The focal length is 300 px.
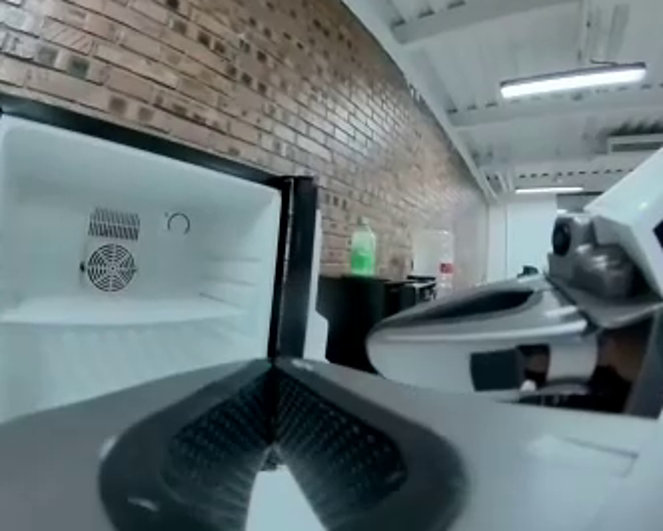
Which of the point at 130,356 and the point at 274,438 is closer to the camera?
the point at 274,438

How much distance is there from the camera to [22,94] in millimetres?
335

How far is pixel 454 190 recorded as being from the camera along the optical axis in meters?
3.224

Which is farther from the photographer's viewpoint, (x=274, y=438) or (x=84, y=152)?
(x=84, y=152)

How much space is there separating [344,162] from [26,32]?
1.230 m

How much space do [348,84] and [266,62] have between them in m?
0.568

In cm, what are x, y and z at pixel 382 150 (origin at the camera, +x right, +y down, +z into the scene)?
(30.6, -64.2, 165.2)

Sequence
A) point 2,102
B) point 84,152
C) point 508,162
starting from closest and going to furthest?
point 2,102 < point 84,152 < point 508,162

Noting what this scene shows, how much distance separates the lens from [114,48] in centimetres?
46.8

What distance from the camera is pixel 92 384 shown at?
40.9cm

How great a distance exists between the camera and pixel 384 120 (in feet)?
5.453

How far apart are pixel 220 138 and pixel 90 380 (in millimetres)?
688

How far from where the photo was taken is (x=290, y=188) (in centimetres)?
44.9

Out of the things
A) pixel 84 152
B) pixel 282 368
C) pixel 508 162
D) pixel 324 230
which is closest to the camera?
pixel 282 368

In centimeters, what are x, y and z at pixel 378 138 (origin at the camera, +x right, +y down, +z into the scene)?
(28.1, -69.6, 160.5)

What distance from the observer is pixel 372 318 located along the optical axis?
919 millimetres

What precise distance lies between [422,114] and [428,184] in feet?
1.859

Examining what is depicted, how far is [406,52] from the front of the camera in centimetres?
197.2

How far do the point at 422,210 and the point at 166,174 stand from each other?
7.093ft

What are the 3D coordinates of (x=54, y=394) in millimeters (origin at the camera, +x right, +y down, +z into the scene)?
(-430, 236, 355)

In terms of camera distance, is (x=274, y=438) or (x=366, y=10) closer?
(x=274, y=438)

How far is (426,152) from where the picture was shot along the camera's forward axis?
234.5 cm

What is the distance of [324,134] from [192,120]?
2.057ft
